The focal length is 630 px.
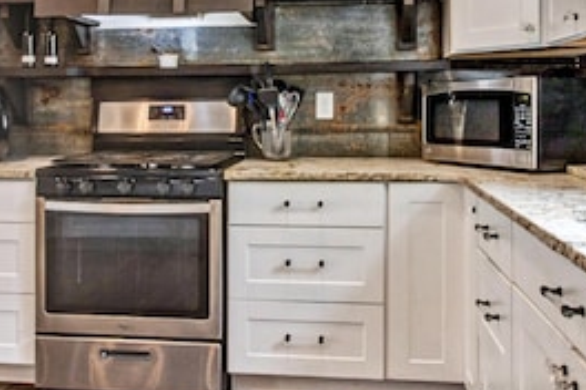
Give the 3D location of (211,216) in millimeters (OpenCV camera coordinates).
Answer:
(-309, 69, 2421)

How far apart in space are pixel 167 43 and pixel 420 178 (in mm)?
1418

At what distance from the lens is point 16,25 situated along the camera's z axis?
2960 mm

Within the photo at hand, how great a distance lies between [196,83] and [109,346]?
1.22 metres

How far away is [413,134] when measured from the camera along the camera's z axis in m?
2.94

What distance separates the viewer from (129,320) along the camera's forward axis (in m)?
2.49

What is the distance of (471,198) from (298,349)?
2.85 ft

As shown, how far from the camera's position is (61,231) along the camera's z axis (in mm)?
2470

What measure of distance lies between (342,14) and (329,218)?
1.05 meters

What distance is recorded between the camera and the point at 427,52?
288 centimetres

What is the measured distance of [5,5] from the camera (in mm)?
2869

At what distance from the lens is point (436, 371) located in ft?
8.08

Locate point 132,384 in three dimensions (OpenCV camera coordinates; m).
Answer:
(-0.62, 0.71, 2.53)

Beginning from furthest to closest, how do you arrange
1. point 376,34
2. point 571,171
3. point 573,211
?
point 376,34
point 571,171
point 573,211

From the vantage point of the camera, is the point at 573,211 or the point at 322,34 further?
the point at 322,34

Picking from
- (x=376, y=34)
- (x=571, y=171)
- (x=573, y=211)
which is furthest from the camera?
(x=376, y=34)

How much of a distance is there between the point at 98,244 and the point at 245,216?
576 mm

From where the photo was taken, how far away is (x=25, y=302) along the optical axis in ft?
8.42

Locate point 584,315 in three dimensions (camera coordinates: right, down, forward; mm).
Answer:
(527, 211, 1199)

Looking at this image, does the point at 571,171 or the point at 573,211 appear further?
the point at 571,171

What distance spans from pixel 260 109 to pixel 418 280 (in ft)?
3.11

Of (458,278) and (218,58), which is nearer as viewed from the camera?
(458,278)

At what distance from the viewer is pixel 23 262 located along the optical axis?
2549 millimetres
